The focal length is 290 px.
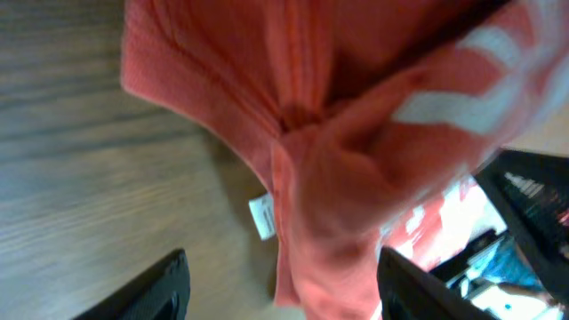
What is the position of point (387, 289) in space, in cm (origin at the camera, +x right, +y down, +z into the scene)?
(3.1, 3.9, 8.7)

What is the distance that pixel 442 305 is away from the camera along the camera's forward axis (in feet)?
0.194

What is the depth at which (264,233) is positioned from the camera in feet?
0.510

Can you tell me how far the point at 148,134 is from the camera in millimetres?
92

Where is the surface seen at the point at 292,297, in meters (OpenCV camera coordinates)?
(0.005, 0.104, 0.219)

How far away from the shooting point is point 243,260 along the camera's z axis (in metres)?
0.160

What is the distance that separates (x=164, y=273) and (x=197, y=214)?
48 millimetres

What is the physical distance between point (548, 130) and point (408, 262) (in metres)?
0.335

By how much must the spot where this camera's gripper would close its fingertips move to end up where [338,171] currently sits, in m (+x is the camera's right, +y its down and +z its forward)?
(0.019, -0.030, 0.007)

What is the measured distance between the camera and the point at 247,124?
10.7 cm

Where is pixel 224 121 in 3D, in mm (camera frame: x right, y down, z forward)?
(-22, -14, 102)

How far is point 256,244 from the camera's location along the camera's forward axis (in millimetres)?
157

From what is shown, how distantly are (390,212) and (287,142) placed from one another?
0.045m

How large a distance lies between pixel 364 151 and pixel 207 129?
0.056 metres

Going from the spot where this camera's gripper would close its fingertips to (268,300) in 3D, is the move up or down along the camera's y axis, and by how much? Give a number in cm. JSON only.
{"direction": "down", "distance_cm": 6.7}

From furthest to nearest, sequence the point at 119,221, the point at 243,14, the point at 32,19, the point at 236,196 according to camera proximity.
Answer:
1. the point at 236,196
2. the point at 119,221
3. the point at 243,14
4. the point at 32,19

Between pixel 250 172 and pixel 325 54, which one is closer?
pixel 325 54

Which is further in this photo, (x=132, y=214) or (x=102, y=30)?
(x=132, y=214)

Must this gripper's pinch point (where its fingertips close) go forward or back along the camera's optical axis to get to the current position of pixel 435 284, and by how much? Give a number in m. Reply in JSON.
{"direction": "back", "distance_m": 0.028}

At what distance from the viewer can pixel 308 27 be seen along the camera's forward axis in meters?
0.093

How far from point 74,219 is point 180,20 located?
74mm

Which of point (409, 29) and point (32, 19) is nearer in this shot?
point (32, 19)

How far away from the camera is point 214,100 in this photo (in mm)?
96

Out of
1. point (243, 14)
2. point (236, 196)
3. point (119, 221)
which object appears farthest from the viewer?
point (236, 196)

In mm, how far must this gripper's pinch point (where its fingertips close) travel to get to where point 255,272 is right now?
88

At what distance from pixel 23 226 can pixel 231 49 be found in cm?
8.5

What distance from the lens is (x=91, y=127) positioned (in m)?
0.082
